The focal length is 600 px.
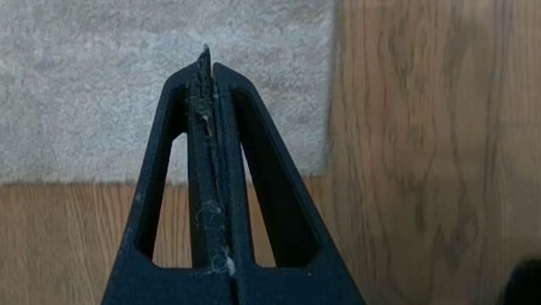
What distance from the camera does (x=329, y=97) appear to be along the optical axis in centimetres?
52.4

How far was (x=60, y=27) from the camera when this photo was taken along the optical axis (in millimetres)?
465

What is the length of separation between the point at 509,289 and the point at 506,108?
0.579 ft

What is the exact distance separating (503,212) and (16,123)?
450mm

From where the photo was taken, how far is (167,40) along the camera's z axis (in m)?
0.481

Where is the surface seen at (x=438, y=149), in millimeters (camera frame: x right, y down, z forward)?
(145, -3, 565)

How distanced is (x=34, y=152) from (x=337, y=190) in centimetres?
27.6

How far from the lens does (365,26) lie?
0.518 meters

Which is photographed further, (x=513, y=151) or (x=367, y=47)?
(x=513, y=151)

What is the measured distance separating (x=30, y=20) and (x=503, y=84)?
409 millimetres

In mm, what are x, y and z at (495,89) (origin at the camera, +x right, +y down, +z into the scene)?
(190, -56, 553)

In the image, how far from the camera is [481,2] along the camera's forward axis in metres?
0.526

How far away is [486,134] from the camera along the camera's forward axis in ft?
1.858

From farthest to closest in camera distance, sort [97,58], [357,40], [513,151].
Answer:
[513,151]
[357,40]
[97,58]

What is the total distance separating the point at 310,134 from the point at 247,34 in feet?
0.339

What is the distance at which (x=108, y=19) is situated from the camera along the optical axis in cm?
46.9

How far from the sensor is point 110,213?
53.6 cm

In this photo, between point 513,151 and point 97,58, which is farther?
point 513,151

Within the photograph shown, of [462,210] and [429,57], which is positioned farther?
[462,210]

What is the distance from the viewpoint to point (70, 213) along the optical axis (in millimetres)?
529

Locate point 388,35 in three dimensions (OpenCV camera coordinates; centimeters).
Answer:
(9.7, -10.0, 52.4)

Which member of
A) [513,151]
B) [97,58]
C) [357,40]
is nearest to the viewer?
[97,58]

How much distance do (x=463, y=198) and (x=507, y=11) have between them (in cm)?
16.9
